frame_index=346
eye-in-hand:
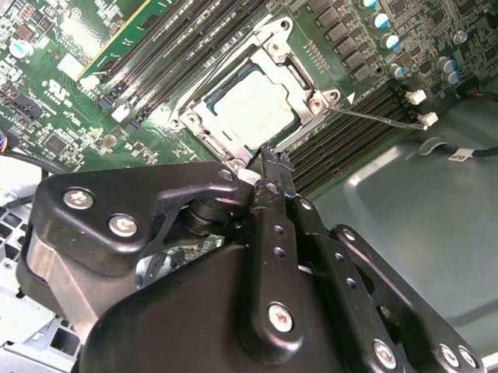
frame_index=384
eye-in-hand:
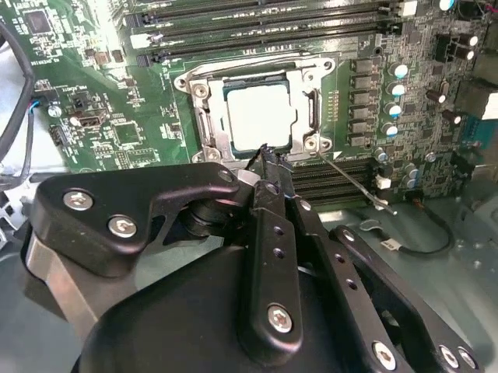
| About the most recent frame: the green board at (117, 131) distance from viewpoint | 21.4 cm |
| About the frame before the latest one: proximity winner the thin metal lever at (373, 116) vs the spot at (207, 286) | the spot at (207, 286) |
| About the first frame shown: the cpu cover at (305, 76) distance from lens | 19.4 cm |
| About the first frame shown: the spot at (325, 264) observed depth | 8.8 cm |
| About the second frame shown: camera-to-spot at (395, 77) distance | 20.0 cm |
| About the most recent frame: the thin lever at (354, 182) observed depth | 23.9 cm |
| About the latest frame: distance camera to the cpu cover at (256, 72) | 19.4 cm |
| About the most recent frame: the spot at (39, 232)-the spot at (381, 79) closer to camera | the spot at (39, 232) |
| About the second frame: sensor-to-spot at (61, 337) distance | 19.1 cm |
